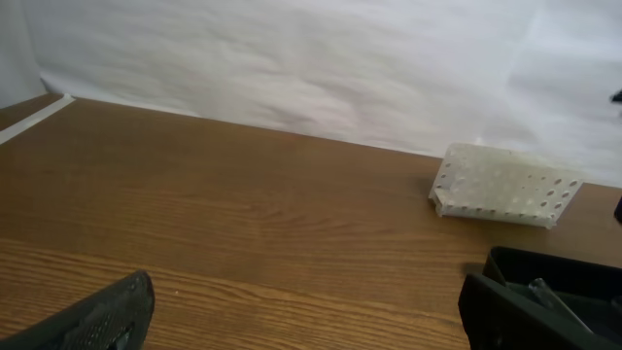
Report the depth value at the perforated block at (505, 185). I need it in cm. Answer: Roughly 44cm.
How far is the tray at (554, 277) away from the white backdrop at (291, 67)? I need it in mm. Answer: I'd say 488mm.
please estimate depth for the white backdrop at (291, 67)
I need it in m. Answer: The camera is 0.58m from the white backdrop at (291, 67).
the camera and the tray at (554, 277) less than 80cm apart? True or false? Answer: true
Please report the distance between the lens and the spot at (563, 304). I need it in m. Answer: Close to 0.32m.
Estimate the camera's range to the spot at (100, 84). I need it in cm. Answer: The depth is 63cm.
